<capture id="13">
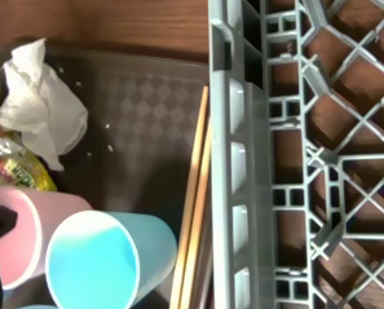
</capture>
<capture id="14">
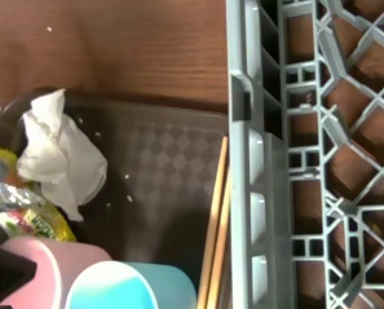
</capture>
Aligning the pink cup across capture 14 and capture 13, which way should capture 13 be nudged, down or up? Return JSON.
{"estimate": "down"}
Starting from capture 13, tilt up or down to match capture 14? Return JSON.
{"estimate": "up"}
